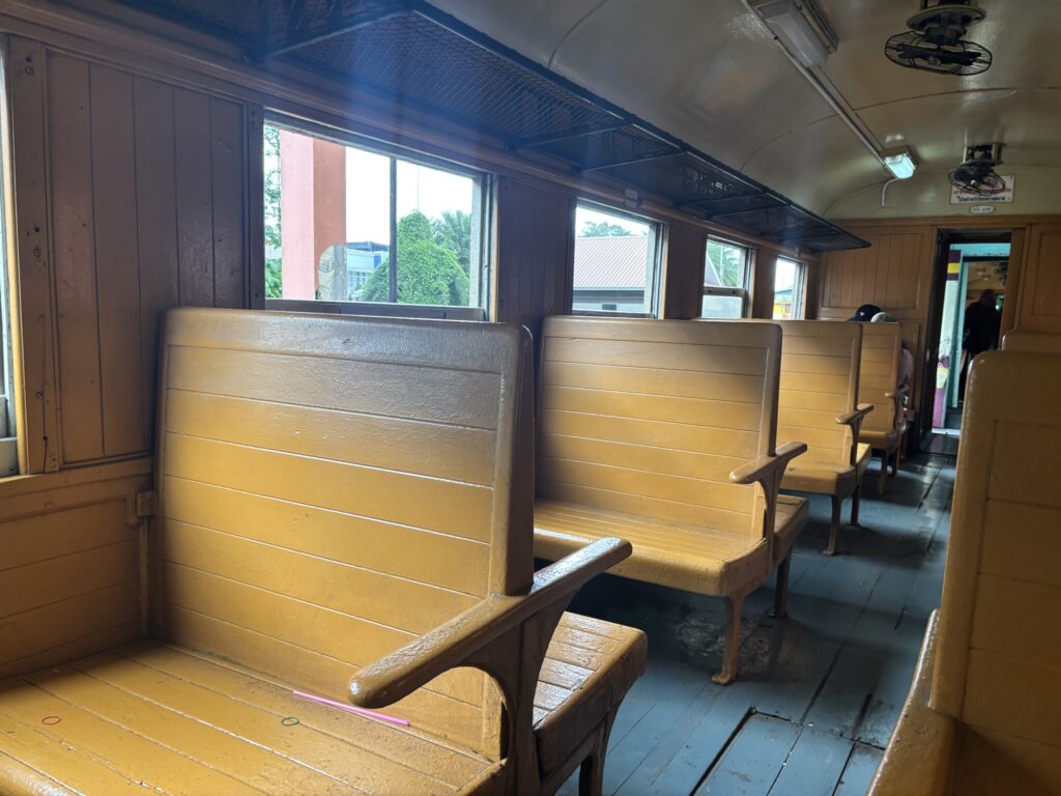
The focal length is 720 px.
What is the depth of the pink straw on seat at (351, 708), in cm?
157.4
